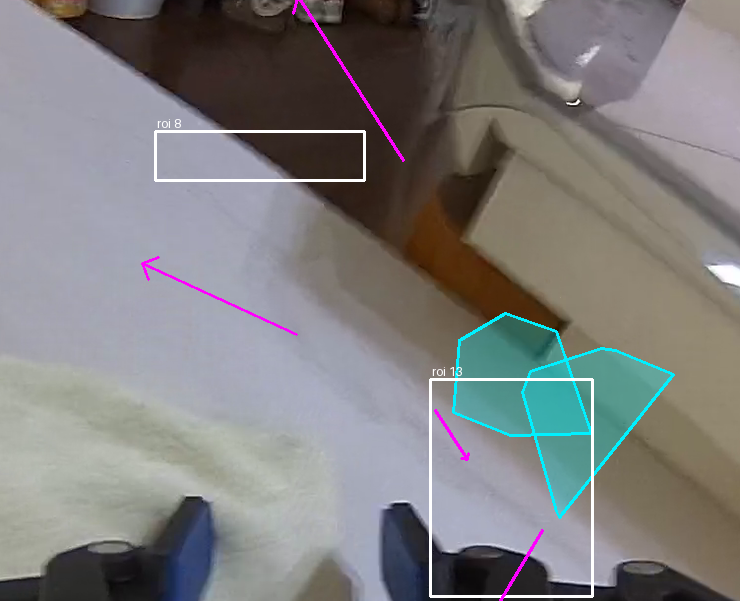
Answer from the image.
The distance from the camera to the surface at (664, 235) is 22 centimetres.
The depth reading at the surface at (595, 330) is 26 centimetres.
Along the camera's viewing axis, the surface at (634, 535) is 23 centimetres out.
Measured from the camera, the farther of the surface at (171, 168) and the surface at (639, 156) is the surface at (171, 168).
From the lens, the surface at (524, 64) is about 26 centimetres away.
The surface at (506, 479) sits 23 centimetres from the camera.
